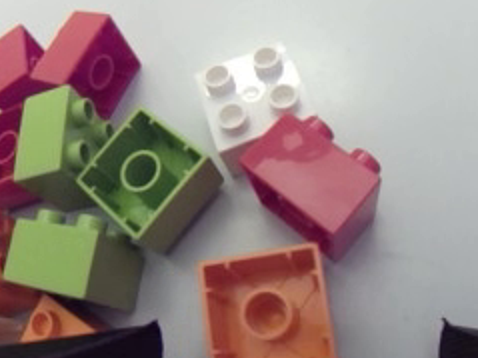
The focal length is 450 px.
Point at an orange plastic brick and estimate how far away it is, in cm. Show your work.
Pixel: (267, 315)
Opposite edges: (205, 322), (327, 304)
Size in pixels = √((327 − 205)² + (322 − 304)²) = 123 px
Physical size ≈ 3.2 cm
Distance from the camera = focal length × physical size / size in pixels = 450 × 3.2 / 123 = 11.7 cm
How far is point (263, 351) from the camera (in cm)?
11.6
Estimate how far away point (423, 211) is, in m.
0.14
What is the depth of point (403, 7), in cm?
16.3
